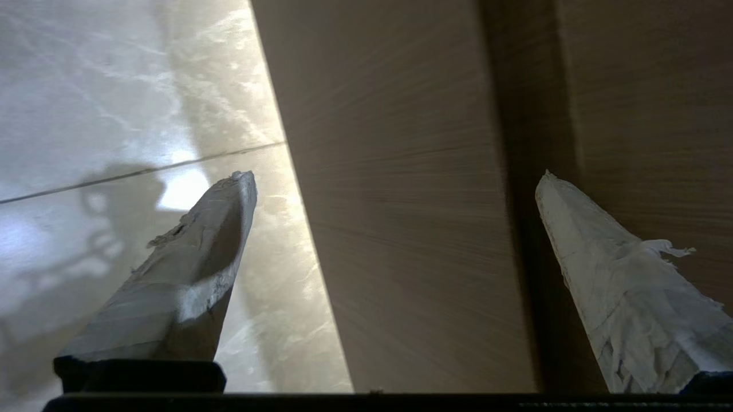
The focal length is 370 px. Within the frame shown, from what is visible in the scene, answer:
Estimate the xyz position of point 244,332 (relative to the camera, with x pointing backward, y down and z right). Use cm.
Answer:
(-53.7, 18.0, -18.3)

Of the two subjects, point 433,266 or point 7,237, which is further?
point 7,237

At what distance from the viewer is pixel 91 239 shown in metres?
0.45

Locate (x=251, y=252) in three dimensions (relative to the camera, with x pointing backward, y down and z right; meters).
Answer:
(-0.540, 0.063, -0.173)

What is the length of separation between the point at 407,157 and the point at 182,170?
0.41 metres

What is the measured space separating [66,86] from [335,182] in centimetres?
40.3

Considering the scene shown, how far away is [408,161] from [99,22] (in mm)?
488

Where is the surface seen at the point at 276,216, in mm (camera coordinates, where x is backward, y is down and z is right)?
(-555, 11, -140)

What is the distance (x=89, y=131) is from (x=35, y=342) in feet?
0.84

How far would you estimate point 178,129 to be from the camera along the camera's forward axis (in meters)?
0.49

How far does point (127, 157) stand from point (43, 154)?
8.4cm

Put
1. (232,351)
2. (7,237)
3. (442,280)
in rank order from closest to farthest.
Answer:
(442,280) → (7,237) → (232,351)

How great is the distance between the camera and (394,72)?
177 mm

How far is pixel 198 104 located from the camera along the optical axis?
501mm

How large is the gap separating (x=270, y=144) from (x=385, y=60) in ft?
1.31

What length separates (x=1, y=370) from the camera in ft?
1.35

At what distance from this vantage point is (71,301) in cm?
43.9

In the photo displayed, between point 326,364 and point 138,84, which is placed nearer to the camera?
point 138,84

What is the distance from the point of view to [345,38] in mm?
204

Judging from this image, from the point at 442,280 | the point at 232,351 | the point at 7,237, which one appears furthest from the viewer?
the point at 232,351

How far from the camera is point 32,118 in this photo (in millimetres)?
419

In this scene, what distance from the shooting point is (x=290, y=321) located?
0.57 meters

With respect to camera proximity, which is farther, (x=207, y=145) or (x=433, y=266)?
(x=207, y=145)
